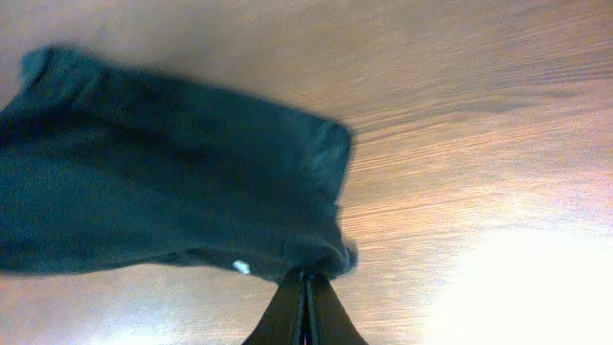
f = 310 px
From the look of it, the surface at (230, 285) is 32.9 cm from the camera.
The Euclidean distance from the surface at (610, 231) to the surface at (288, 71) measures 32.8 cm.
The camera depth at the surface at (610, 231) is 25.5 cm.
Looking through the camera, the surface at (377, 24) is about 33.0 cm away.
Out of the surface at (155, 112) and the surface at (343, 285), the one further from the camera is the surface at (155, 112).
From the viewpoint of this photo, the surface at (19, 208) is 36.7 cm away.
